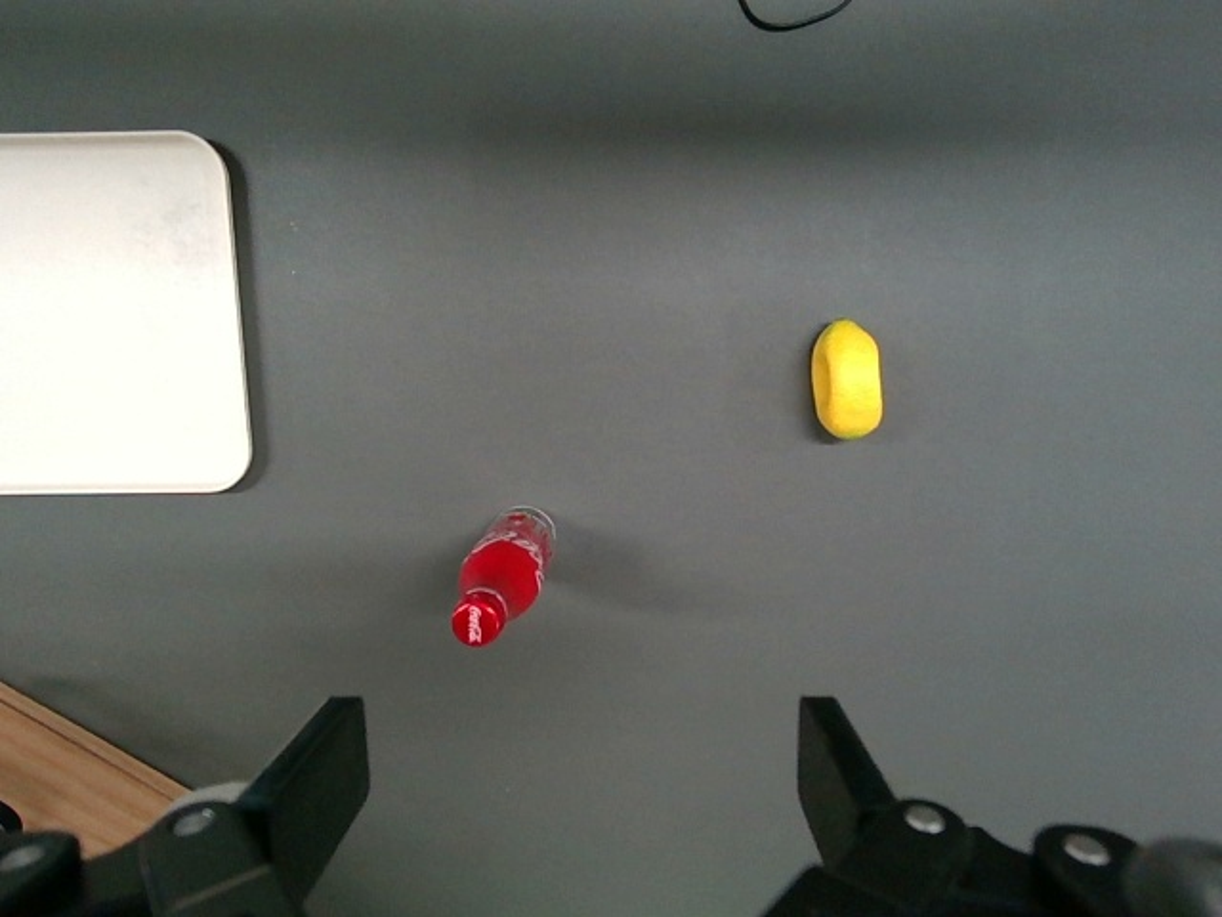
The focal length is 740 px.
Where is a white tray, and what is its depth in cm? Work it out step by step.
Position in the image: (121, 319)
Edge pixels: (122, 134), (126, 492)
Size in the image = sqrt((126 - 122)^2 + (492 - 134)^2) = 358 px
Physical size ≈ 27.3 cm
Depth = focal length * physical size / size in the image = 740 * 27.3 / 358 = 56.4 cm
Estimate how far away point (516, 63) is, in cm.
53.8
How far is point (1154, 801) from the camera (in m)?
0.618
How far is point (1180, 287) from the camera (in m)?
0.559
